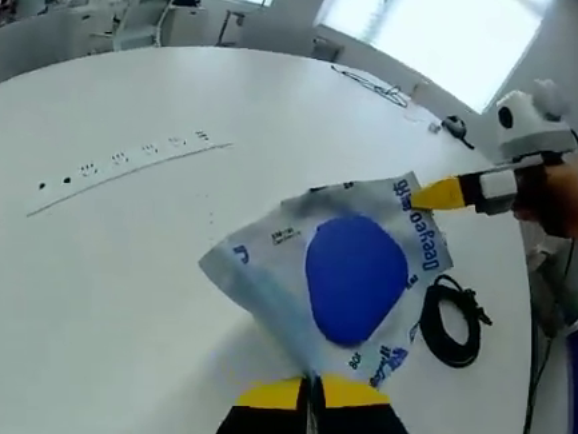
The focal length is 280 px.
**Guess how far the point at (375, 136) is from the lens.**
Close to 63.8 cm.

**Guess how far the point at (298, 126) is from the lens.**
Close to 51.0 cm.

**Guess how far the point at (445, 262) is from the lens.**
Close to 22.8 cm.

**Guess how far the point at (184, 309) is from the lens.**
Close to 19.7 cm.

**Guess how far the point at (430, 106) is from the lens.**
Close to 195.6 cm.

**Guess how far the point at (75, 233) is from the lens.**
Close to 20.4 cm.

